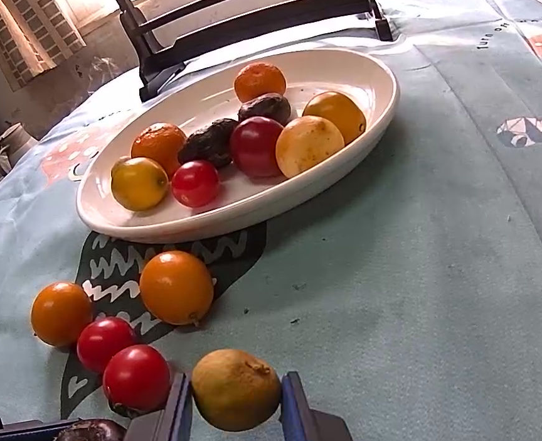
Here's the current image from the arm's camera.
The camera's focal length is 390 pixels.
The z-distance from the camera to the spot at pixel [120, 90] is 661 mm.
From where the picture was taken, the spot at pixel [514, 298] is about 129 mm away.
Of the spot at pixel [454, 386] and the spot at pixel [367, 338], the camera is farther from the spot at pixel [367, 338].
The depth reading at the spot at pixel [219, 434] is 133 mm.
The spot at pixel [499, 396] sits 104 mm from the camera.
